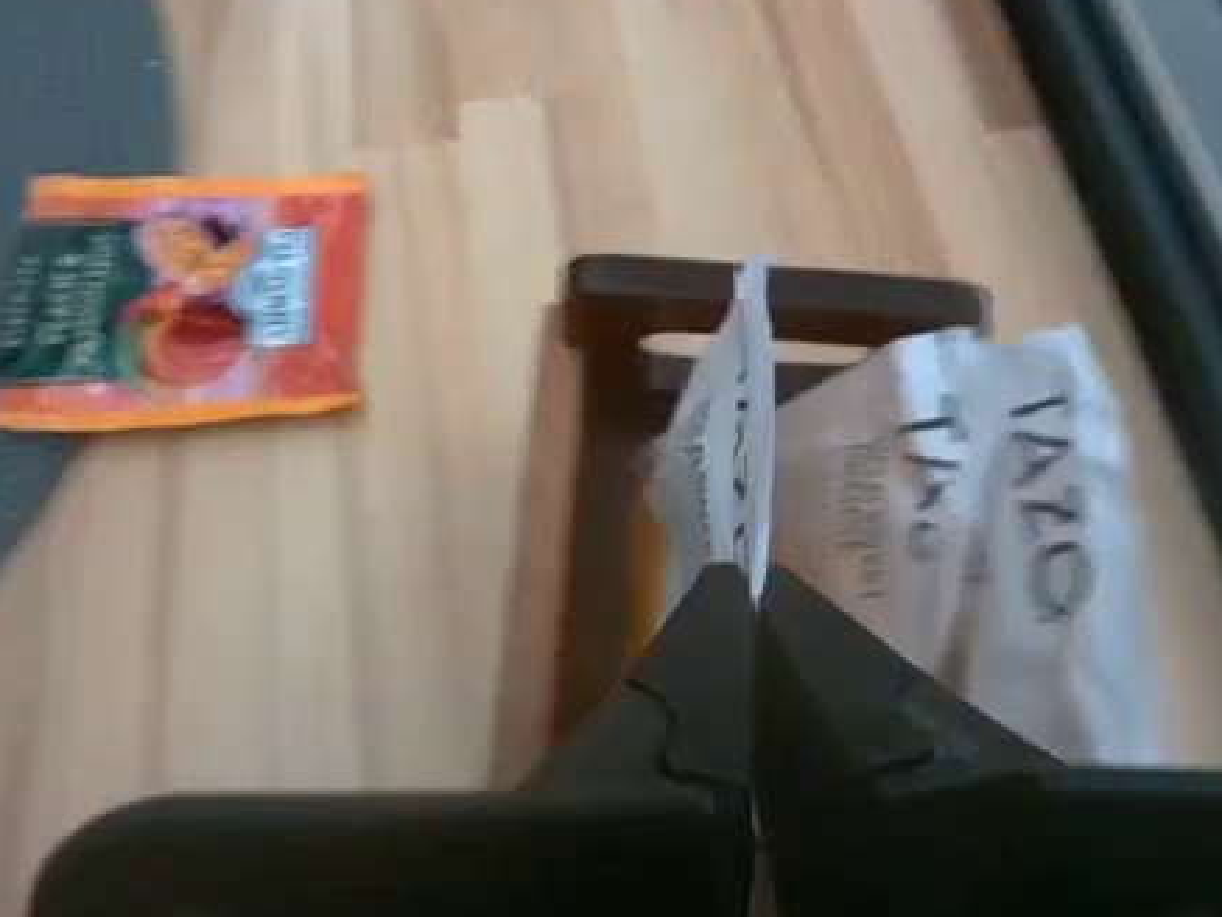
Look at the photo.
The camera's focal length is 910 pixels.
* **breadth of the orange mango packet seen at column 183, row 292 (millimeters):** 77
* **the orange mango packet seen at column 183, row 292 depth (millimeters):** 204
